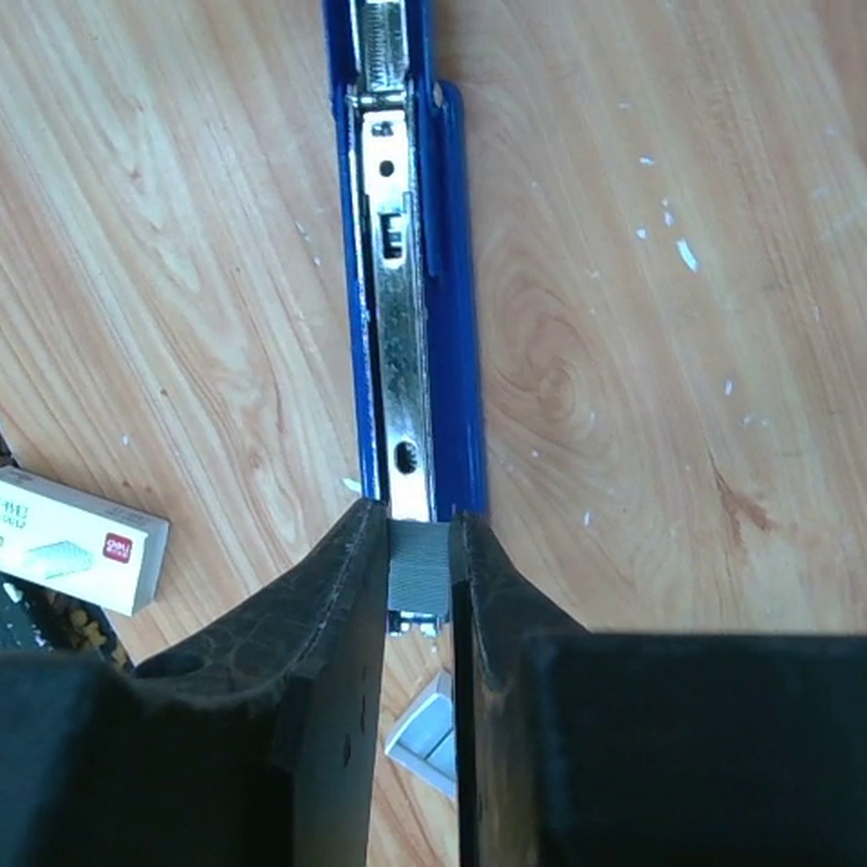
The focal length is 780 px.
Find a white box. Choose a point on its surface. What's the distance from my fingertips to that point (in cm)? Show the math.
Where the fingertips would meet: at (418, 523), depth: about 14.9 cm
White box: at (60, 537), depth: about 23.1 cm
Ahead = object depth - fingertip depth = 23.1 - 14.9 = 8.2 cm
Right of the fingertips: about -11.0 cm
Down from the fingertips: about 1.4 cm
Straight-line distance = sqrt(ahead^2 + right^2 + down^2) = sqrt(8.2^2 + (-11.0)^2 + 1.4^2) = 13.8 cm
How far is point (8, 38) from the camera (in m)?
0.207
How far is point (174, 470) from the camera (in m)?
0.238
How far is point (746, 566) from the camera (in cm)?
22.6
